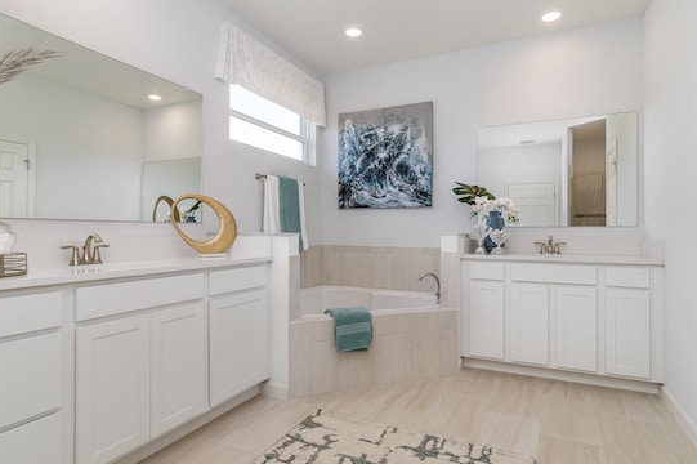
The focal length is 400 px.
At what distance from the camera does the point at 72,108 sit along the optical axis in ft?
6.74

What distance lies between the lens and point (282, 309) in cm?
263

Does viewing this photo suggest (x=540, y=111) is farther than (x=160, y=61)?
Yes

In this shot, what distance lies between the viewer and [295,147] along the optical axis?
13.1 ft

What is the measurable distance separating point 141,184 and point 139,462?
1459mm

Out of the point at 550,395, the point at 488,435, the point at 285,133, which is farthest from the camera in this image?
the point at 285,133

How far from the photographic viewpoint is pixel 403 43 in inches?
140

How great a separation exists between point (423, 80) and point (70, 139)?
2968 millimetres

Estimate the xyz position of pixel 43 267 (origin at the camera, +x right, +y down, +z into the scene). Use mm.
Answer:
(-1420, 166, 1900)

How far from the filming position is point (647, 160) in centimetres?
298

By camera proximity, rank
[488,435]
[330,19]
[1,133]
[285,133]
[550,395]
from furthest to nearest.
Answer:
[285,133] → [330,19] → [550,395] → [488,435] → [1,133]

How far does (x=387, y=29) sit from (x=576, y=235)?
7.60ft

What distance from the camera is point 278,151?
12.2 feet

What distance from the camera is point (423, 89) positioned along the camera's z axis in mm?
3863

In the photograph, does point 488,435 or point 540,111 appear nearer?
point 488,435

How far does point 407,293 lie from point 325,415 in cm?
163

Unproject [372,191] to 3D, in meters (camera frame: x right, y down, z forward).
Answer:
(0.25, -0.41, 4.03)

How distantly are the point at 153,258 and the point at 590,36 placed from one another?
3682 millimetres

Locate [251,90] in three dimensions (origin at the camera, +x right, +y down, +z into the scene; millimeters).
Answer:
(-756, -1108, 3176)

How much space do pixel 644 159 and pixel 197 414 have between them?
3.55 meters

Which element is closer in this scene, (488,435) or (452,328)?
(488,435)

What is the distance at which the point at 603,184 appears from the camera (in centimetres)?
319

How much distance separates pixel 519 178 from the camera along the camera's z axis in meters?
3.47
